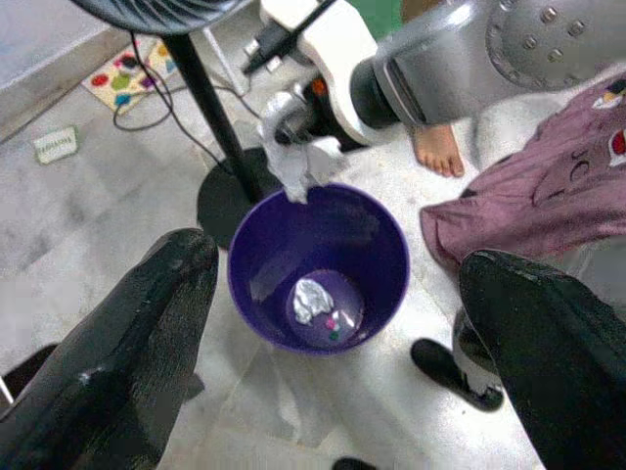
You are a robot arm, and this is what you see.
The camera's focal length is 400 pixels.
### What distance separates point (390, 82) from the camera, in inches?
It's about 8.7 inches away.

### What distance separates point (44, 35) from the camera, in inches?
It's about 39.8 inches away.

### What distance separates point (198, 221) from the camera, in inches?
It's about 35.9 inches away.

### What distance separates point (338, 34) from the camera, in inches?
It's about 9.5 inches away.

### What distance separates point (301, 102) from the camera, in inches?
It's about 11.7 inches away.

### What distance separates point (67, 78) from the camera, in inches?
It's about 43.0 inches away.

